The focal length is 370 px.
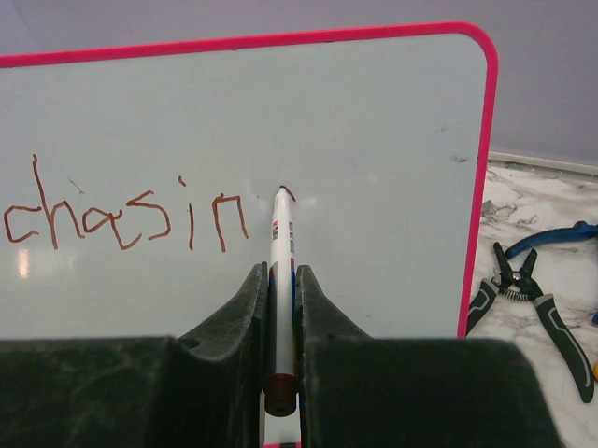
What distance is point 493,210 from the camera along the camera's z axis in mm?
468

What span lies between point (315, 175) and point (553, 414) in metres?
0.310

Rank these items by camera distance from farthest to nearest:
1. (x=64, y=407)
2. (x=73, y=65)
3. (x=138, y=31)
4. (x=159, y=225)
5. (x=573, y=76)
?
(x=138, y=31)
(x=573, y=76)
(x=159, y=225)
(x=73, y=65)
(x=64, y=407)

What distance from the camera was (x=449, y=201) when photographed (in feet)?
0.698

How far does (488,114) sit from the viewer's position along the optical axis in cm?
19.5

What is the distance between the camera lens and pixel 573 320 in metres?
0.369

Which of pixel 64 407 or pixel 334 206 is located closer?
pixel 64 407

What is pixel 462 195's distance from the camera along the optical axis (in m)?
0.212

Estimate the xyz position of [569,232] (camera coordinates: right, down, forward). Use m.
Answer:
(0.312, 0.007, 0.421)

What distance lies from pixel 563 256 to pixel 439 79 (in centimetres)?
34.3

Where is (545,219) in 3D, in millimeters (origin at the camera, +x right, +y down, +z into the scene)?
(304, -9, 453)

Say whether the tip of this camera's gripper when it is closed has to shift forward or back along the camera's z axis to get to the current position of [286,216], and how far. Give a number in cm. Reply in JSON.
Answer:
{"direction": "forward", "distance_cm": 2.7}

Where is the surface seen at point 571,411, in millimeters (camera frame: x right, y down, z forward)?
(237, 163, 319)

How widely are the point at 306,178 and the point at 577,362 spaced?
323 mm

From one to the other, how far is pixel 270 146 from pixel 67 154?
0.367ft

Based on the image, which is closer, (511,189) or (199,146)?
(199,146)

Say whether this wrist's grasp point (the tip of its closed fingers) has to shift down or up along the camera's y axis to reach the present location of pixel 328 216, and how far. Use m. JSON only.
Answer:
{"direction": "up", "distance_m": 0.026}

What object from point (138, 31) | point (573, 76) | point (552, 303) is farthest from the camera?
point (138, 31)

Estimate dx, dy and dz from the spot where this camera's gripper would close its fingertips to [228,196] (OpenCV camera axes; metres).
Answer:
(-0.036, -0.037, 0.061)

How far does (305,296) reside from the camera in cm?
10.9

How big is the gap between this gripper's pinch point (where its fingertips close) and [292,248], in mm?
12

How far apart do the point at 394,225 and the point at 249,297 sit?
13.2 centimetres

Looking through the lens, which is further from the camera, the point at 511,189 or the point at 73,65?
the point at 511,189

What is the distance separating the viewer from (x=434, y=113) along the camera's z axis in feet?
0.635

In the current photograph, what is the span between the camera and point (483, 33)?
7.12 inches

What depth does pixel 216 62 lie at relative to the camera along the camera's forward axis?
0.183 m

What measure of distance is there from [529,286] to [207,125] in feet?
1.217
